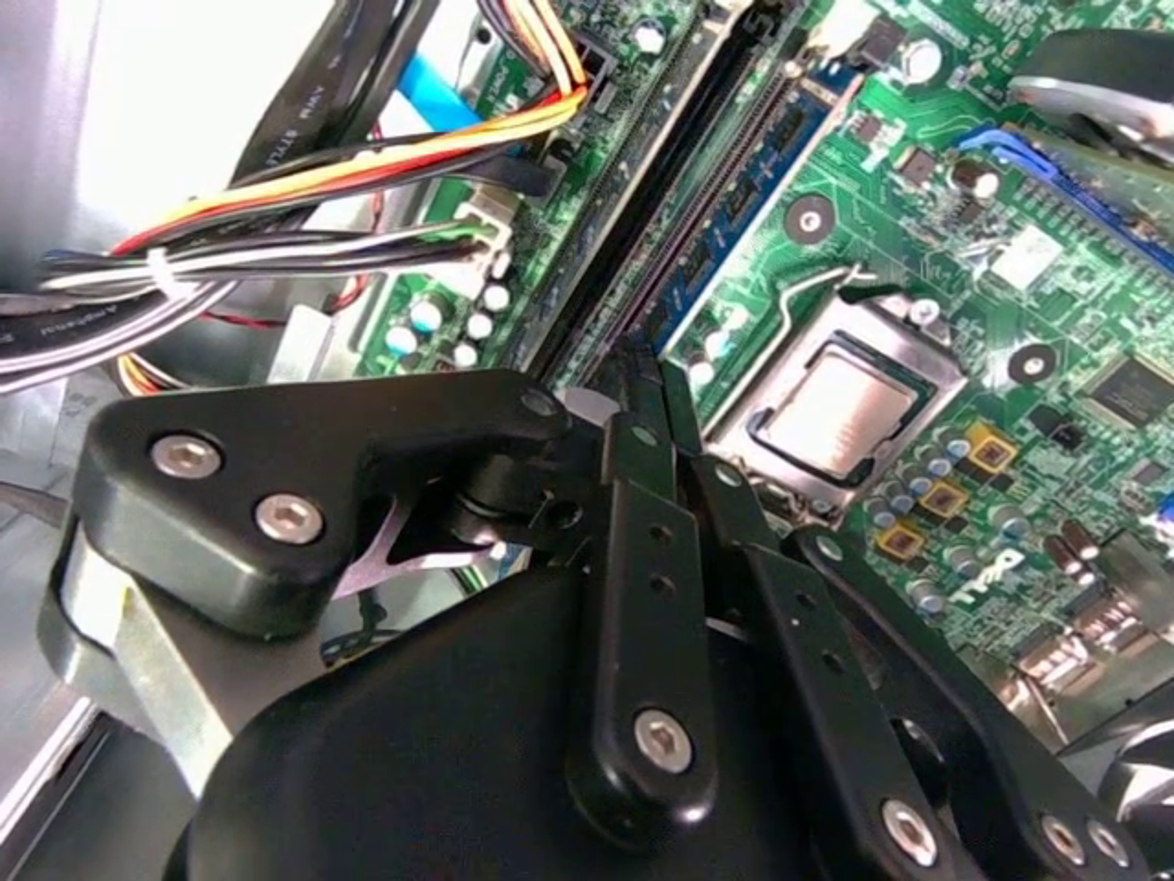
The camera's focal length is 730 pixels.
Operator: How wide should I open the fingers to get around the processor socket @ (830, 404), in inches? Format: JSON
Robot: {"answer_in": 2.2}
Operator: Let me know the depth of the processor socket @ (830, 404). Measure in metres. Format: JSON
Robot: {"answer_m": 0.193}
